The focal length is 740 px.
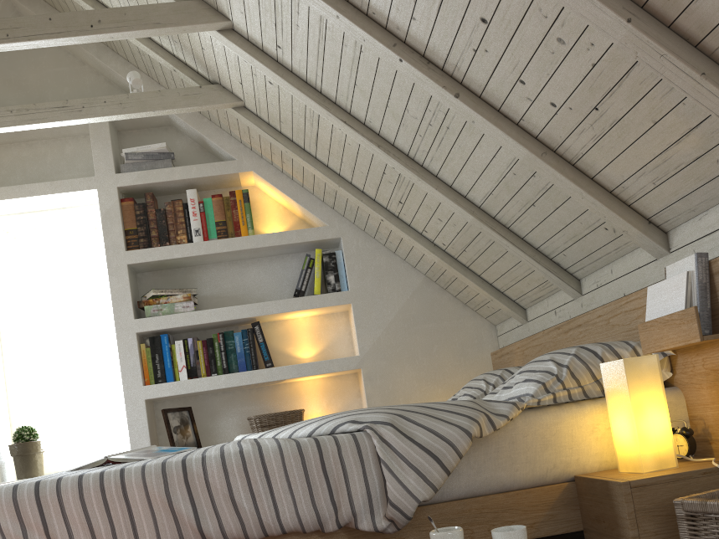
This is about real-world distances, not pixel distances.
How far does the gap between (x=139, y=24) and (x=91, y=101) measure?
2.22ft

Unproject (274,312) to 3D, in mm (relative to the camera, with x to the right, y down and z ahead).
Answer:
(-412, 210, 3558)

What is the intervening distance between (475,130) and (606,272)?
0.64 m

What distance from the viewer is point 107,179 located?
11.9 feet

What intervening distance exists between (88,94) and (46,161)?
0.41 meters

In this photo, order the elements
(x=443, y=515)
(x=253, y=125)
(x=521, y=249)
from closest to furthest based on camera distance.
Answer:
(x=443, y=515)
(x=521, y=249)
(x=253, y=125)

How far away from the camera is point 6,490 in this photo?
156 centimetres

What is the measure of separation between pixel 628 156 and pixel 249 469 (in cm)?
117

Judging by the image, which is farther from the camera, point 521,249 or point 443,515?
point 521,249

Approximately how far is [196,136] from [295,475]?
2.58m

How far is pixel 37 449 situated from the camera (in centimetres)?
336

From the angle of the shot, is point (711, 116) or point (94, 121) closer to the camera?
point (711, 116)

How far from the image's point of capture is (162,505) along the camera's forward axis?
5.09ft

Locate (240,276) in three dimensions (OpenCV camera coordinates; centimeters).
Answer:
(-61, 4, 379)

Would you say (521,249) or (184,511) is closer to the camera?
(184,511)

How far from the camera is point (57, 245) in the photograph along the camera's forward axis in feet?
12.8

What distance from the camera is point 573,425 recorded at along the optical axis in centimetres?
173

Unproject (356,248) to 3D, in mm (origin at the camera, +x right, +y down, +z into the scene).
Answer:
(-17, -100, 3665)

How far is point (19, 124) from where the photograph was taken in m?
3.10

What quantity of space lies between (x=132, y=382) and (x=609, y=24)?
2.68 meters

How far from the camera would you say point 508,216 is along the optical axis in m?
2.52

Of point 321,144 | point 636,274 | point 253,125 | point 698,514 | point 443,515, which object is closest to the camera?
point 698,514

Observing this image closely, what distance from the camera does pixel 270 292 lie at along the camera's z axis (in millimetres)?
3782
